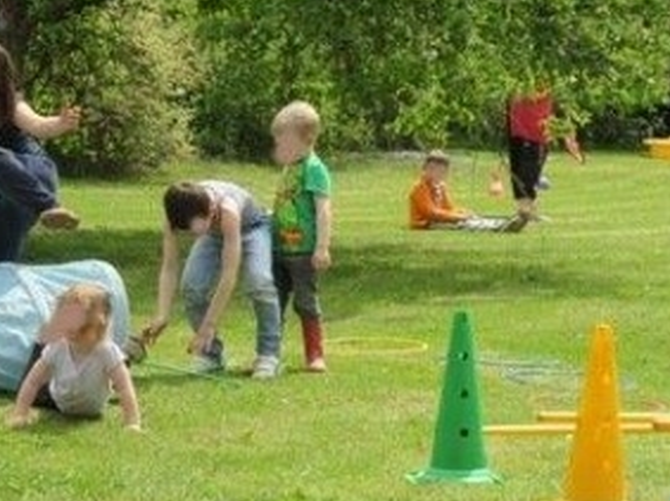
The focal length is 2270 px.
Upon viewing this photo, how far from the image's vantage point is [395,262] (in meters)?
20.3

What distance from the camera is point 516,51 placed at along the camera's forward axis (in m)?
19.2

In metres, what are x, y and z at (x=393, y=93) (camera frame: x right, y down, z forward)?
(0.50, -1.35, 19.57)

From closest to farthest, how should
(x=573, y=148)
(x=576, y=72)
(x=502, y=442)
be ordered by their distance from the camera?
(x=502, y=442)
(x=576, y=72)
(x=573, y=148)

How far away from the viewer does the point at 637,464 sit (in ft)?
31.8

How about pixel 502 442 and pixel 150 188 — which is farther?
pixel 150 188

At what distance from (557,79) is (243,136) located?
1732cm

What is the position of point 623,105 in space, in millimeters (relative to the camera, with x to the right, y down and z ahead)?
(2730, -1371, 21419)

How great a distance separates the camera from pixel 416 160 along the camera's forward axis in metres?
38.2

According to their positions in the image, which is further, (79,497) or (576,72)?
(576,72)

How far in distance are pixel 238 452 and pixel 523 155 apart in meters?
14.8

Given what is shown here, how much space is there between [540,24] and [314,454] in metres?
9.96

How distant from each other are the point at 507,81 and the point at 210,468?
10.6m

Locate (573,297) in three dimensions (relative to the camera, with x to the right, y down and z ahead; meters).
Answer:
(1.81, 0.36, 17.21)

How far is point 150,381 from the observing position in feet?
39.0

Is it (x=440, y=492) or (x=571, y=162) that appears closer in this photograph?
(x=440, y=492)

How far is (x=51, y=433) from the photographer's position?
10.0m

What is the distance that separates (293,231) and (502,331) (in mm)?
3041

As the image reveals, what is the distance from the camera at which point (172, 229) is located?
40.2 feet

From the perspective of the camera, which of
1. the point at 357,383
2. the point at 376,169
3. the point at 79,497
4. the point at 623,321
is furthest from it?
the point at 376,169

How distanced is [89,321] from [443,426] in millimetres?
1913

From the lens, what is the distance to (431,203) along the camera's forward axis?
80.5 ft

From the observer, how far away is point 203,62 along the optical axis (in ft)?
112
